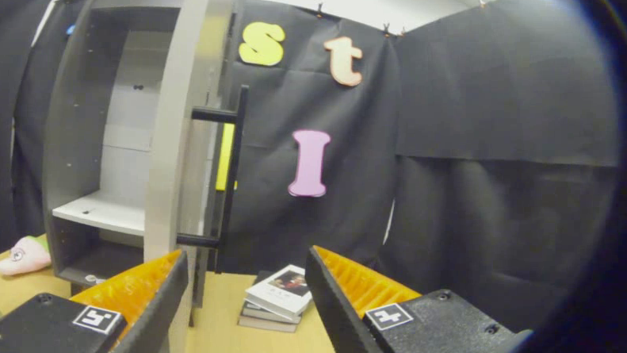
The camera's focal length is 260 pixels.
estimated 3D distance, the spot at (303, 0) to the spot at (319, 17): 14.2 cm
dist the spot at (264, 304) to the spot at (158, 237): 56.5 cm
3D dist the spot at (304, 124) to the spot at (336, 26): 58.0 cm
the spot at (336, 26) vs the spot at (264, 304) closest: The spot at (264, 304)
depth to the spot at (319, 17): 98.6 cm
